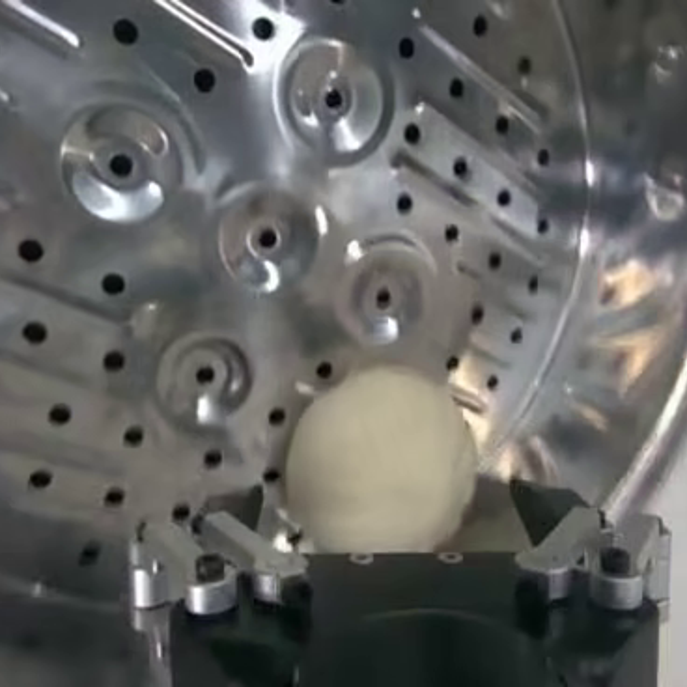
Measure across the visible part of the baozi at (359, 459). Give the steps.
True span: about 6.9 cm
Opposite edges: (286, 459), (476, 459)
Span in pixels = 476 - 286 = 190 px
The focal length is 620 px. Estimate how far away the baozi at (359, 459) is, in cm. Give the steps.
Depth = focal length * true span / span in pixels = 620 * 6.9 / 190 = 22.5 cm
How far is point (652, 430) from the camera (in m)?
0.230
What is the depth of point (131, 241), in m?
0.190
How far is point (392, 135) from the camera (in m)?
0.217
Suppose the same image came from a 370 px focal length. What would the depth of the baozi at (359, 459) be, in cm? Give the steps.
Depth = focal length * true span / span in pixels = 370 * 6.9 / 190 = 13.4 cm
